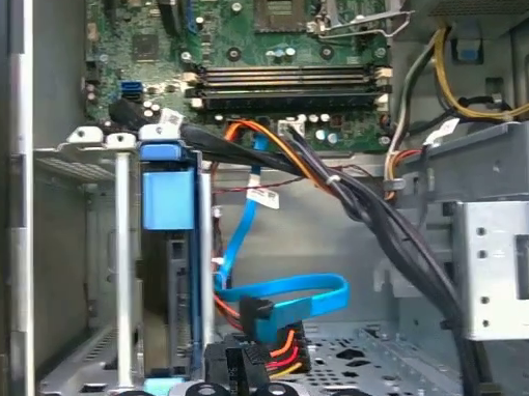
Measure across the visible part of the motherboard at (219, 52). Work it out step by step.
Actual size ≈ 24.4 cm
Edges: (86, 52), (388, 52)
Size in pixels = 388 - 86 = 302 px
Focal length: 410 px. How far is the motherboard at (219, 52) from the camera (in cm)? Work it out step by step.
Distance = focal length · actual size / size in pixels = 410 · 24.4 / 302 = 33.1 cm
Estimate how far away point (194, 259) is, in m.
0.195
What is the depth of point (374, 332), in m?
0.332
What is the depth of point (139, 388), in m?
0.185
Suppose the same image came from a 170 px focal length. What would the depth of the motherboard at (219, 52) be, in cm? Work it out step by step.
Distance = focal length · actual size / size in pixels = 170 · 24.4 / 302 = 13.7 cm
